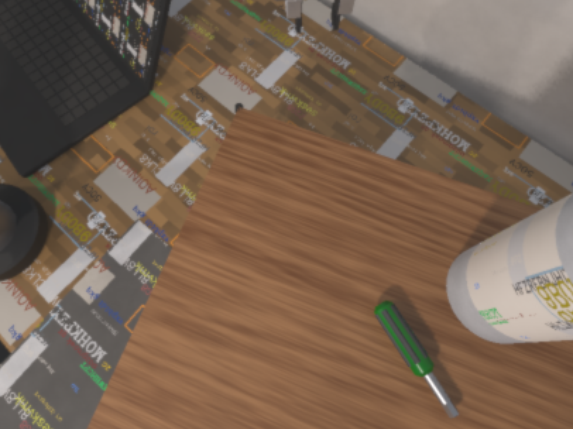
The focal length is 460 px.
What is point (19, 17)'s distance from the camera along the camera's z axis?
0.67 metres

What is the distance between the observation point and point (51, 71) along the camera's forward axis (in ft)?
2.11

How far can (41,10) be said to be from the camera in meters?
0.68

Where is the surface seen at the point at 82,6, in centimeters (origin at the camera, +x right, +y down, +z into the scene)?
(-31.9, -32.6, 66.4)

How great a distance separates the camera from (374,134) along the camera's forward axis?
649 millimetres

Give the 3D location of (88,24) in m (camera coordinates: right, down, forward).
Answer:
(-0.311, -0.298, 0.671)

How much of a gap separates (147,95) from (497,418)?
558 mm

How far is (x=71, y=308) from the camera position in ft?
1.84

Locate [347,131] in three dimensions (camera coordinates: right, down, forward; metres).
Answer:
(0.086, -0.118, 0.649)

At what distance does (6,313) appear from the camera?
0.56m

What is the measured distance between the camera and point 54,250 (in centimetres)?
58.0

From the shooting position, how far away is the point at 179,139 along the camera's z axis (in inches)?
24.97

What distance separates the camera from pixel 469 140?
2.142ft
